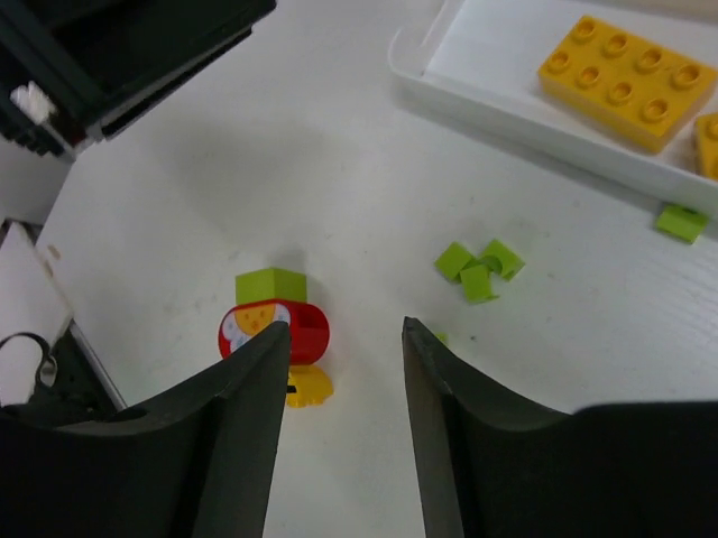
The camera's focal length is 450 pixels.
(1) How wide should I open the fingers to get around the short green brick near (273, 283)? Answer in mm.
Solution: Looks like 18 millimetres.
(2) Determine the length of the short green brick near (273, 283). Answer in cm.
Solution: I'd put the short green brick near (273, 283) at 4.3 centimetres.
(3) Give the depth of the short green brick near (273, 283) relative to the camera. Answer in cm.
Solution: 26.0 centimetres, roughly.
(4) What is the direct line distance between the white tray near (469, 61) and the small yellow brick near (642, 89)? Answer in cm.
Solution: About 9.7 centimetres.
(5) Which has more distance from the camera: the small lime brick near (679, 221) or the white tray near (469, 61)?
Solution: Probably the white tray.
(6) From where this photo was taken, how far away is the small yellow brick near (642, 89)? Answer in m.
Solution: That's 0.182 metres.
